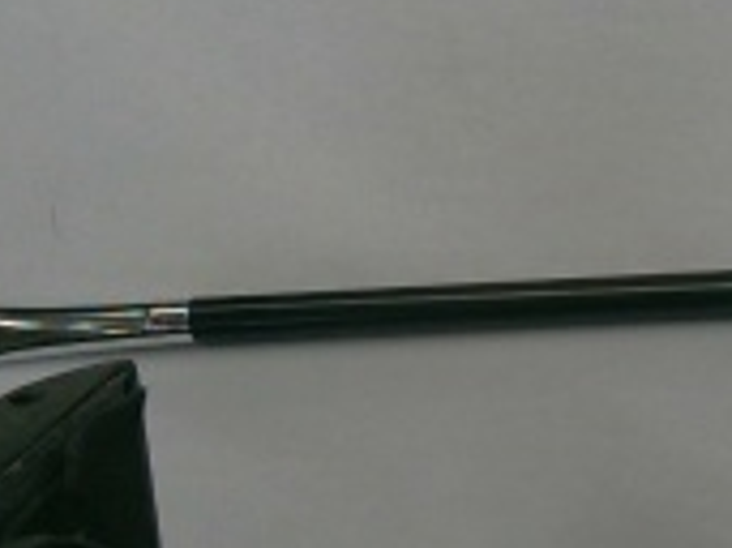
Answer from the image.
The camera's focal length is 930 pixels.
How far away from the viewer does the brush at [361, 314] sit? 161 millimetres
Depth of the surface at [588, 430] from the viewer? 152 millimetres
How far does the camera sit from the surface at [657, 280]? 155 millimetres
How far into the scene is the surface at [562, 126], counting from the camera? 173 millimetres
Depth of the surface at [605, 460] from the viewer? 149 millimetres
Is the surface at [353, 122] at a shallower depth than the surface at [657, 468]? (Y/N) N
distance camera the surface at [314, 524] 154 millimetres
